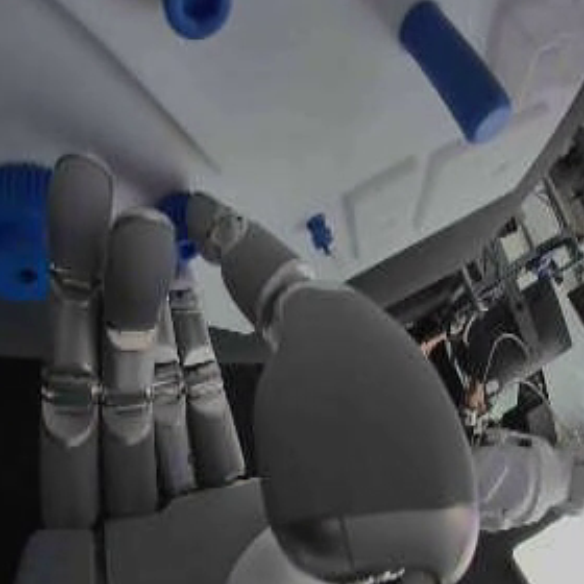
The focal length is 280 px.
> At what distance from the camera does the surface at (430, 90) appear?
11.6 centimeters
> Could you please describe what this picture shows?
A grey robotic hand reaches over a pale surface with several blue parts on it, with cables and equipment visible off to the right.
> is the camera less than 18 centimeters away from the surface at (222, 82)
(Y/N)
Y
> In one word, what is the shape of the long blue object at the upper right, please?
Cylindrical
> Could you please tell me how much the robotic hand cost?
The photo can't show its price.
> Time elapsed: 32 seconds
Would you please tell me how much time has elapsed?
The elapsed time is 32 seconds.
> Now determine: the toothed blue gear at (3, 228) or the surface at (240, 197), which is farther from the camera?
the surface at (240, 197)
> Measure how far the surface at (88, 96) and the toothed blue gear at (3, 228) are from each other.
4.9 centimeters
